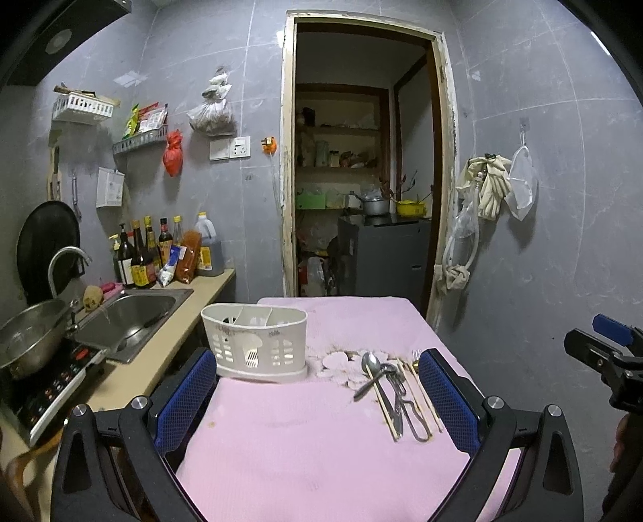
- how far is it the spot at 164,204 to the white holder at 257,341
[centimeters]
- 88.0 cm.
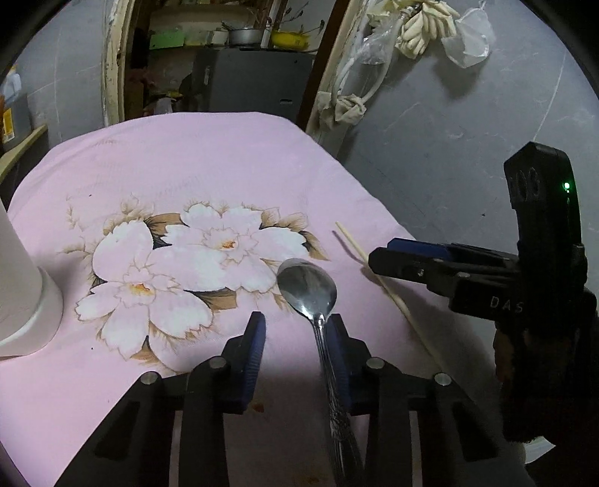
- how far is it the spot at 313,213 to the metal spoon at 307,286
[centimeters]
- 8.9 cm.
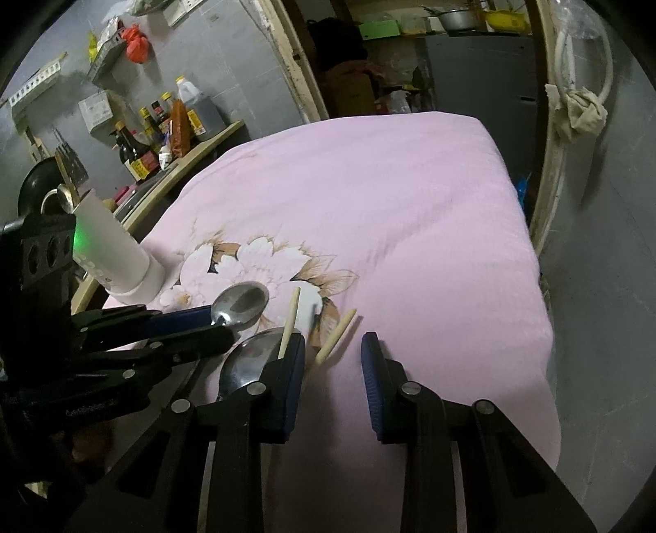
- how far is it the spot at 305,247 to the white utensil holder at 119,253
[centimeters]
- 19.1 cm.
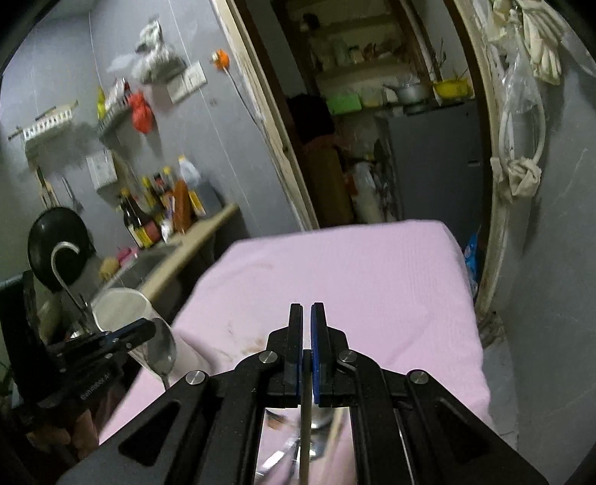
- how far is it the steel spoon at 162,352 to the spot at 298,394
[centimeters]
- 18.5 cm.
